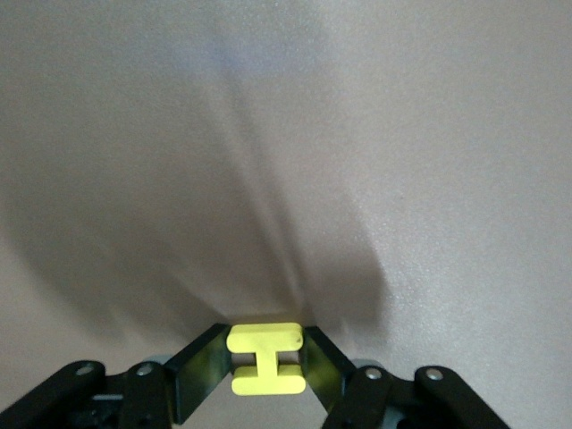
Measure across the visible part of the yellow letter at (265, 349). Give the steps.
Actual size: about 3.0 cm
Endpoints: (264, 324), (267, 394)
Apparent size = sqrt((267 - 264)^2 + (394 - 324)^2) = 70 px
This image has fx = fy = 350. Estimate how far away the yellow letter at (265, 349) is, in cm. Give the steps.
Distance from the camera = focal length * actual size / apparent size = 350 * 3.0 / 70 = 15.0 cm
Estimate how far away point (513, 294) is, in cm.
14.1
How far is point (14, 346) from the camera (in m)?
0.153
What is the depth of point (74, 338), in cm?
15.1
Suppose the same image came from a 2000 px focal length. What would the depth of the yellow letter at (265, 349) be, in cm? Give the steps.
Distance from the camera = focal length * actual size / apparent size = 2000 * 3.0 / 70 = 85.7 cm
